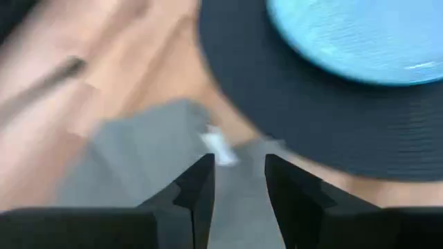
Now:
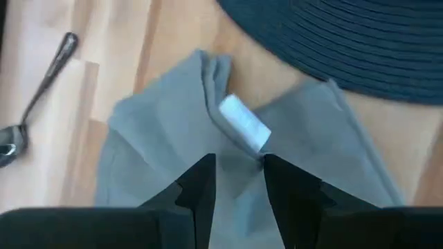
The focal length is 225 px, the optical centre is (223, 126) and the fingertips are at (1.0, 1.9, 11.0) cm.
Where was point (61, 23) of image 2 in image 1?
[72, 49]
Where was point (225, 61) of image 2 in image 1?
[203, 111]
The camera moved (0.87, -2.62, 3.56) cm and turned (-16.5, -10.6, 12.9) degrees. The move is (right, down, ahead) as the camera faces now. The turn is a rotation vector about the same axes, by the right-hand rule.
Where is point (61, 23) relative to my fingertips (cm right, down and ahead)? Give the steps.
Same point in image 1: (72, 49)
Lens distortion: small
With the camera's turn undone = (72, 49) rotated by (16.5, 10.6, -12.9) degrees = (92, 15)
Shift in x = 92 - 61 = 31 px
Pixels from centre = 92 - 223 = -131 px
Depth = (focal length × move right - pixels from centre × move ahead) / shift = (225 × 0.87 - (-131) × 3.56) / 31 = (195.75 - (-466.36)) / 31 = 662.11 / 31 = 21.4 cm
Right of the camera ≈ -15.6 cm
Down from the camera ≈ -9.9 cm
Offset = (right, down, depth) - fingertips = (-15.6, -9.9, 21.4) - (1.0, 1.9, 11.0) = (-16.6, -11.8, 10.4) cm
Is that point where the fingertips would close? no
